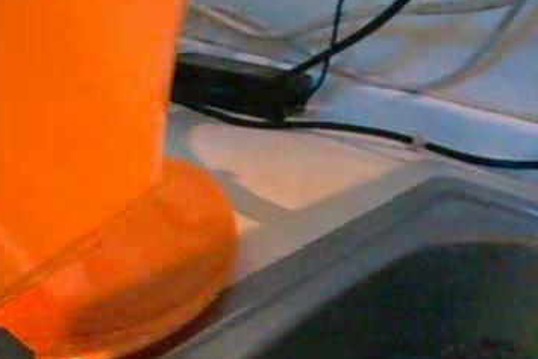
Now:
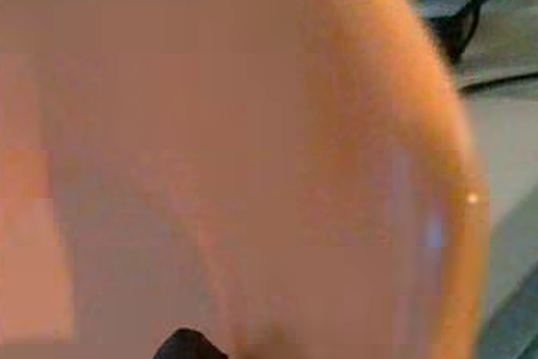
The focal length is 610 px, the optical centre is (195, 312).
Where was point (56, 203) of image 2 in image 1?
out of view
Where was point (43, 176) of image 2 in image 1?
out of view
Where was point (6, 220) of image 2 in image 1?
out of view
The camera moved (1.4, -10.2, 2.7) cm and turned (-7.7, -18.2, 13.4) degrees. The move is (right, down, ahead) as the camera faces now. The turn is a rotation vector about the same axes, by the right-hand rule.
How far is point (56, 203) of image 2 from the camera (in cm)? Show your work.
Match in image 1: out of view, so can't triangulate
Depth by eye ≈ 14.2 cm
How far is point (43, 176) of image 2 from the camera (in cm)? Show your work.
Match in image 1: out of view, so can't triangulate
Depth by eye ≈ 14.4 cm
